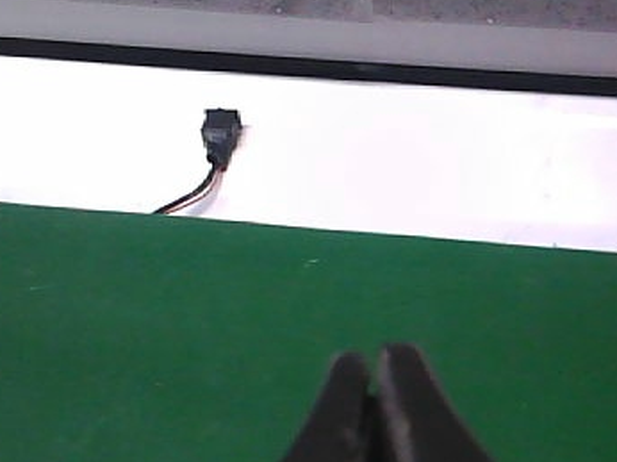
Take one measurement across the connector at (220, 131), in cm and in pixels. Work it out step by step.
Actual size ≈ 3.6 cm
Edge pixels: (214, 167), (225, 109)
Size in the image = √((225 - 214)² + (167 - 109)²) = 59 px
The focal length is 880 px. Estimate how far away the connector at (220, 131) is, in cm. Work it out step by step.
Distance = focal length · actual size / size in the image = 880 · 3.6 / 59 = 53.7 cm
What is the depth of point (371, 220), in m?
0.474
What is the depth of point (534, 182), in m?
0.485
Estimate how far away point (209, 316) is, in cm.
35.4
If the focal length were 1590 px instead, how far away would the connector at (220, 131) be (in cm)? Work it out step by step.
Distance = focal length · actual size / size in the image = 1590 · 3.6 / 59 = 97.0 cm
